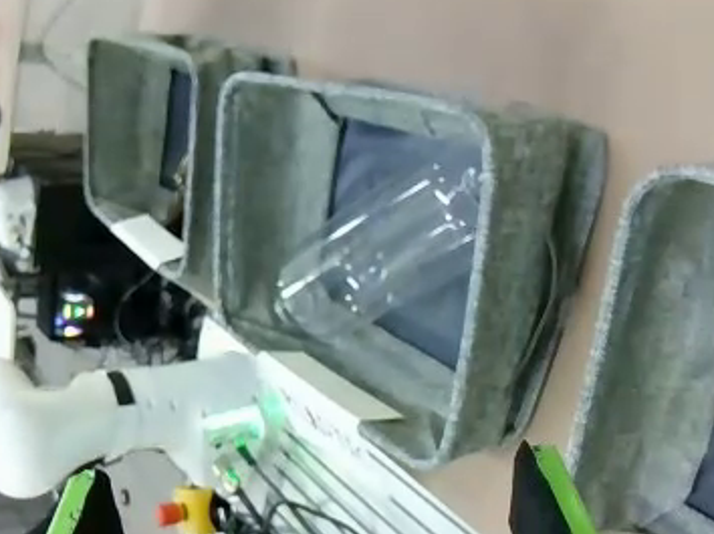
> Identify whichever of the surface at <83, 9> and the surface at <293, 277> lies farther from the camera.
the surface at <83, 9>
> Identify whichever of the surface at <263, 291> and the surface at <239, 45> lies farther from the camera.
the surface at <239, 45>
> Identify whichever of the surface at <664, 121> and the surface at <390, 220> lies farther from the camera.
the surface at <390, 220>
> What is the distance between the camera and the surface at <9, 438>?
0.756 m
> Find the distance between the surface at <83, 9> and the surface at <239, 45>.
1.729 m
